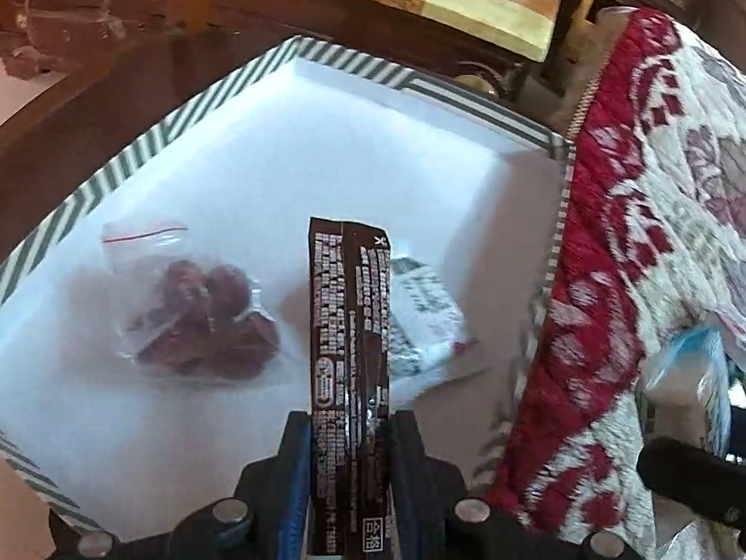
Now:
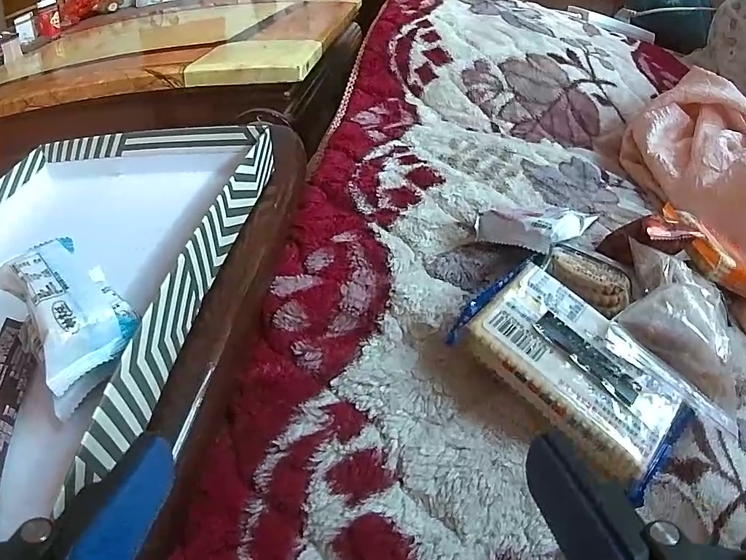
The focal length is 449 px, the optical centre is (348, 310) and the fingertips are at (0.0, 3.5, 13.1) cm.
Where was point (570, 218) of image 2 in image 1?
out of view
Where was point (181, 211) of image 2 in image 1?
[474, 192]
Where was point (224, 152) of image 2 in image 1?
[516, 142]
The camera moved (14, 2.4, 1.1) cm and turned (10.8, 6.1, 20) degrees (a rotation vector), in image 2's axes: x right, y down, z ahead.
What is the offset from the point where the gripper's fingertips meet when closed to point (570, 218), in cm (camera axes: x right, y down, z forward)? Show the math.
Same point in image 1: out of view, so can't triangulate
Depth by eye ≈ 24.5 cm
Right of the camera ≈ 13.5 cm
Down from the camera ≈ -5.6 cm
From the fingertips = (right, down, depth) - fingertips = (13.5, -5.6, 24.5) - (0.0, 3.5, 13.1) = (13.5, -9.1, 11.4) cm
Between the fingers? no
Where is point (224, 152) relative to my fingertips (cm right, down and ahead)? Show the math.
Same point in image 1: (516, 142)
Lens distortion: too large to triangulate
Depth by eye ≈ 30.3 cm
Right of the camera ≈ -9.0 cm
Down from the camera ≈ -11.5 cm
From the fingertips = (right, down, depth) - fingertips = (-9.0, -11.5, 30.3) - (0.0, 3.5, 13.1) = (-9.0, -15.0, 17.2) cm
Between the fingers? no
